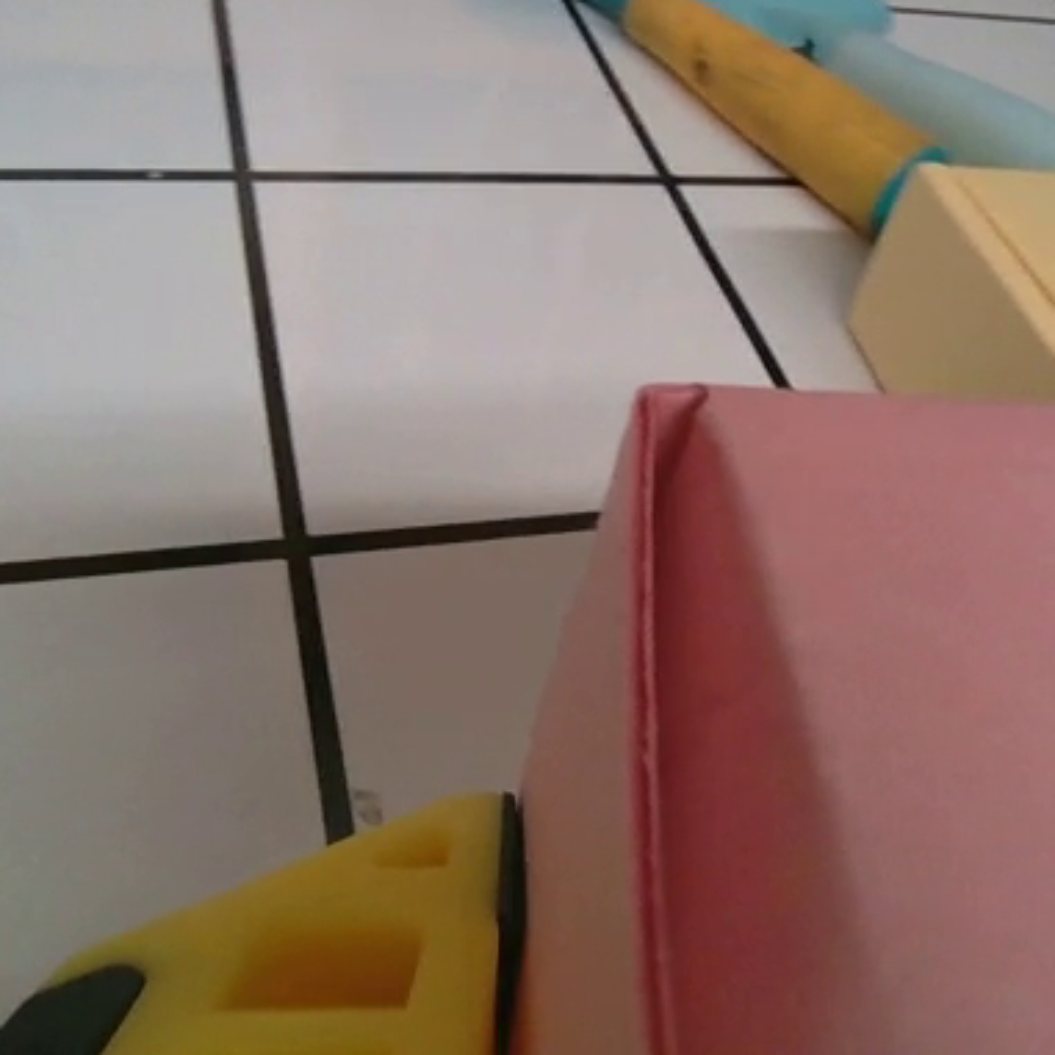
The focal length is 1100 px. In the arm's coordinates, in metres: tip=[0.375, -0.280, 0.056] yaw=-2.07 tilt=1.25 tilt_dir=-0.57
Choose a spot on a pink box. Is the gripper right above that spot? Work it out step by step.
Pink box: pixel (976, 771)
Where the gripper would land: (554, 850)
Error right in the image ≈ 0.019 m
Error up in the image ≈ -0.008 m (as if seen from straight overhead; perspective puts the point's pixel above the landing spot)
Image right, in the arm's axes = (cos(yaw), sin(yaw)) = (cos(-2.07), sin(-2.07)) = (-0.479, -0.878)
Image up, in the arm's axes = (-sin(yaw), cos(yaw)) = (0.878, -0.479)
Move = error right × image right + error up × image up = 0.019 × (-0.479, -0.878) + (-0.008) × (0.878, -0.479) = (-0.016, -0.013) m
New position = tip + move = (0.375, -0.280) + (-0.016, -0.013) = (0.359, -0.293) m
Length of the move = √((-0.016)² + (-0.013)²) = 0.021 m
Lined up (within 0.02 m)? 0.021 ≥ 0.02, so no
